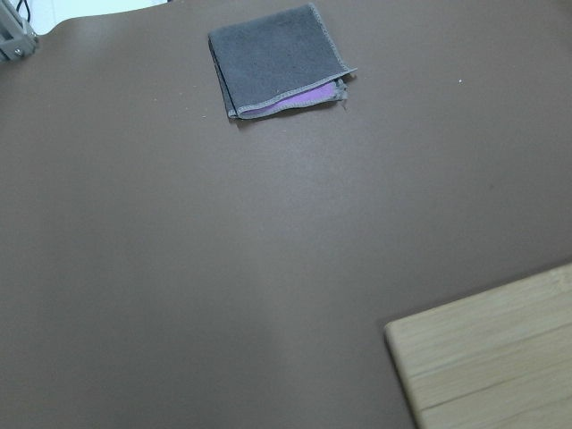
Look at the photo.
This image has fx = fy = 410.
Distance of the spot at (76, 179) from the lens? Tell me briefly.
The camera is 39.7 cm from the spot at (76, 179).
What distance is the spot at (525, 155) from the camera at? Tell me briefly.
It's about 39.3 cm away.
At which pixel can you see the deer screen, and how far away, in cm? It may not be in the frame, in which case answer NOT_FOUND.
NOT_FOUND
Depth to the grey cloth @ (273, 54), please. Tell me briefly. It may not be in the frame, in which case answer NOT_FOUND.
The grey cloth @ (273, 54) sits about 43.8 cm away.
